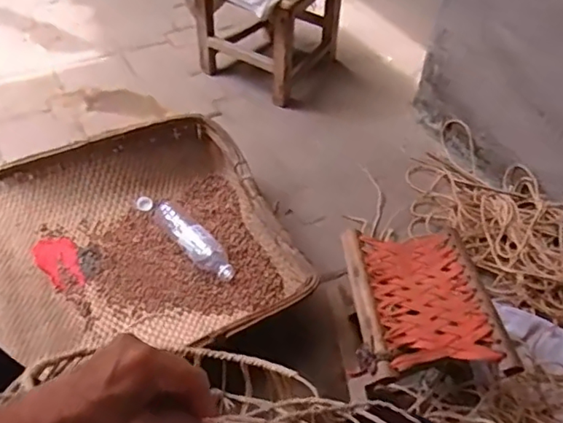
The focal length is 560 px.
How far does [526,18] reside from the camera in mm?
1151

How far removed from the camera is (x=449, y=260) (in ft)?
3.214

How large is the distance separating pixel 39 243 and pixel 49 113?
527 millimetres

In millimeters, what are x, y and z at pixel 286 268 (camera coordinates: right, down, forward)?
(10, 113, 1120)

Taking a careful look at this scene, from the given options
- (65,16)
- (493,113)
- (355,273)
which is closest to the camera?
(355,273)

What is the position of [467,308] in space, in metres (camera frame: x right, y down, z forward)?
(0.302, 0.158, 0.910)

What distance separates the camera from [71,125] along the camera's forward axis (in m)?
1.547

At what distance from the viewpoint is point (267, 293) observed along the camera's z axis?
1.082 m

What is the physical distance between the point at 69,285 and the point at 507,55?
1.045m

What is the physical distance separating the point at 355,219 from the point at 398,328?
442 mm

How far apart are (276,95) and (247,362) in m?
1.073

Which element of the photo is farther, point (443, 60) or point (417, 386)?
point (443, 60)

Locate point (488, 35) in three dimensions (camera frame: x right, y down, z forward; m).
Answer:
(0.464, -0.394, 1.255)

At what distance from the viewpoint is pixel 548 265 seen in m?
1.182

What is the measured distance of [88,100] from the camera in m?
1.610

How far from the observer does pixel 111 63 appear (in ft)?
5.815

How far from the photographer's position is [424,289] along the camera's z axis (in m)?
0.929

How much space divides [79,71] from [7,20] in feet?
1.168

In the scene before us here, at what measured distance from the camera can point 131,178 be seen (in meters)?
1.271

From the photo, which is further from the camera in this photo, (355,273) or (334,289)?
(334,289)

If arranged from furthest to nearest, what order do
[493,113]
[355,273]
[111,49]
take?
[111,49] → [493,113] → [355,273]

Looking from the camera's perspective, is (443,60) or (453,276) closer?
(453,276)

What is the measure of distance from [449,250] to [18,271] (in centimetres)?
82.9
